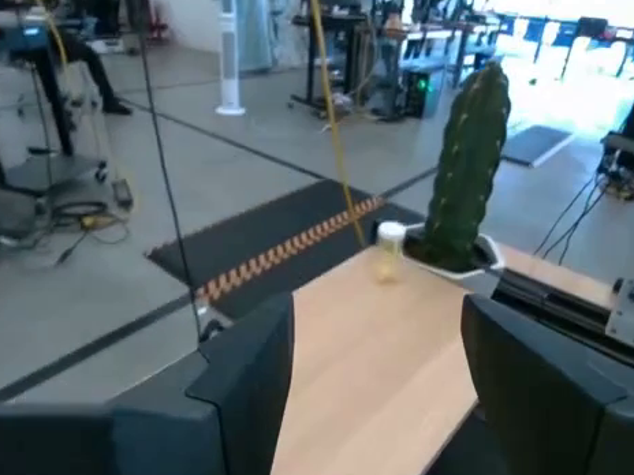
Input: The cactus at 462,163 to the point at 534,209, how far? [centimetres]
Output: 286cm.
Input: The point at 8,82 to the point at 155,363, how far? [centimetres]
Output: 311cm.
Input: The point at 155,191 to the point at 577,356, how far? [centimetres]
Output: 311cm.
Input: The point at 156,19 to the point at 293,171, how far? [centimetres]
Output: 403cm.
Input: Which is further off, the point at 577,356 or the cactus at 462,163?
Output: The cactus at 462,163.
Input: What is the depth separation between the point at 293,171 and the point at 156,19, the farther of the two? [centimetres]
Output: 259cm.
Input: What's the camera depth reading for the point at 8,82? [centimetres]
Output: 355cm.
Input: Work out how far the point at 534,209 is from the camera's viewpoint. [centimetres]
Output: 301cm.
